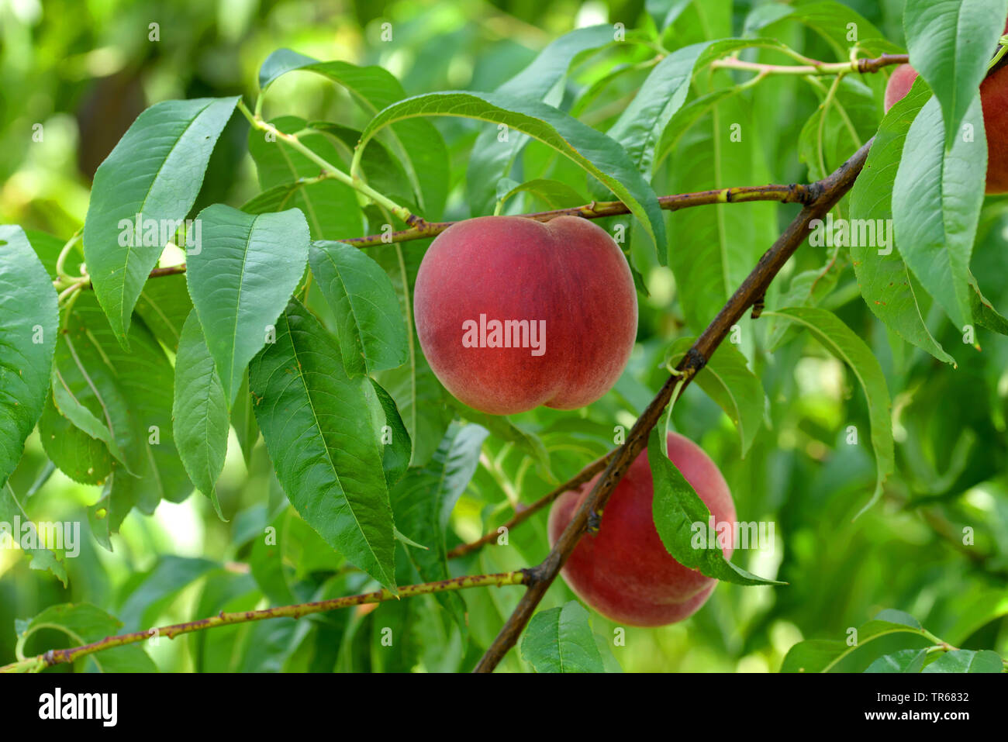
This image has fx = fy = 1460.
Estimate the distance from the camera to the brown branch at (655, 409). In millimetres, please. approximately 495 millimeters
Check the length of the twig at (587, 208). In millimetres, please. approximately 238 millimeters
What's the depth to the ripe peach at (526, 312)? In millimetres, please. approximately 465 millimeters
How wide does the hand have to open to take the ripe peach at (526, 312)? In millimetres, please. approximately 72 millimeters
